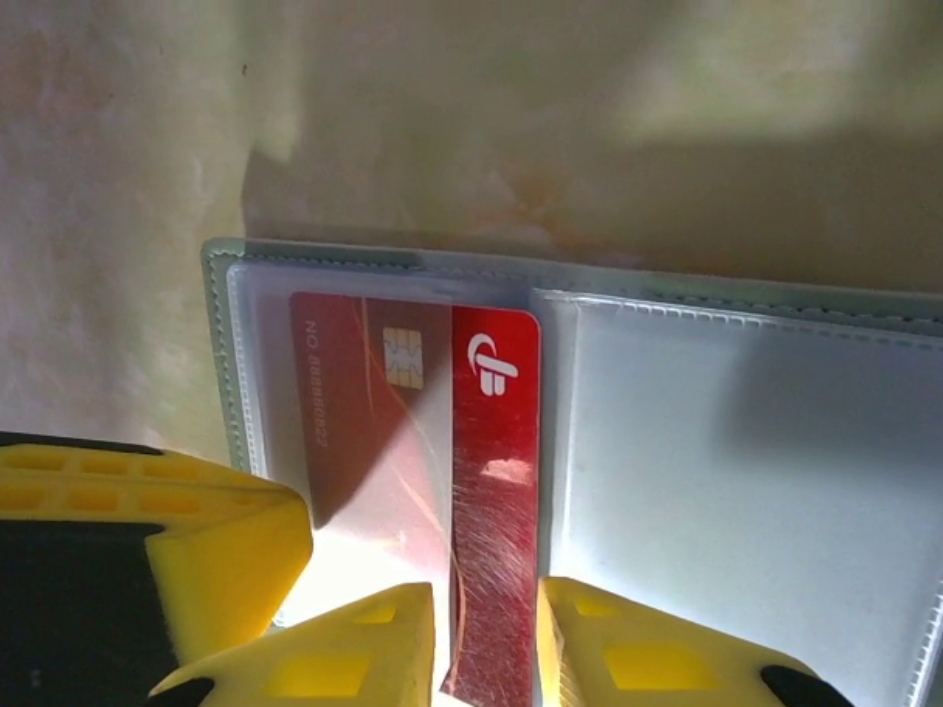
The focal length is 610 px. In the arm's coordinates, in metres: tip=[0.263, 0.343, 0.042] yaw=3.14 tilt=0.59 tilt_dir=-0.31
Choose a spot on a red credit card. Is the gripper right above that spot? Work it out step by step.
Red credit card: at (500, 495)
Spot straight below the gripper: (539, 554)
Error right in the picture ≈ -0.007 m
Error up in the picture ≈ 0.010 m
Picture right, in the arm's axes = (cos(yaw), sin(yaw)) = (cos(3.14), sin(3.14)) = (-1.000, 0.002)
Picture up, in the arm's axes = (-sin(yaw), cos(yaw)) = (-0.002, -1.000)
Move = error right × picture right + error up × picture up = -0.007 × (-1.000, 0.002) + 0.010 × (-0.002, -1.000) = (0.007, -0.010) m
Goal = tip + move = (0.263, 0.343) + (0.007, -0.010) = (0.270, 0.333) m
Length of the move = √(0.007² + (-0.010)²) = 0.012 m
Lined up (within 0.02 m)? 0.012 < 0.02, so yes
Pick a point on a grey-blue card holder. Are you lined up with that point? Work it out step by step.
Grey-blue card holder: at (749, 464)
Spot straight below the gripper: (539, 554)
Error right in the picture ≈ 0.033 m
Error up in the picture ≈ 0.023 m
Picture right, in the arm's axes = (cos(yaw), sin(yaw)) = (cos(3.14), sin(3.14)) = (-1.000, 0.002)
Picture up, in the arm's axes = (-sin(yaw), cos(yaw)) = (-0.002, -1.000)
Move = error right × picture right + error up × picture up = 0.033 × (-1.000, 0.002) + 0.023 × (-0.002, -1.000) = (-0.033, -0.023) m
Goal = tip + move = (0.263, 0.343) + (-0.033, -0.023) = (0.230, 0.320) m
Length of the move = √((-0.033)² + (-0.023)²) = 0.040 m
Lined up (within 0.02 m)? 0.040 ≥ 0.02, so no
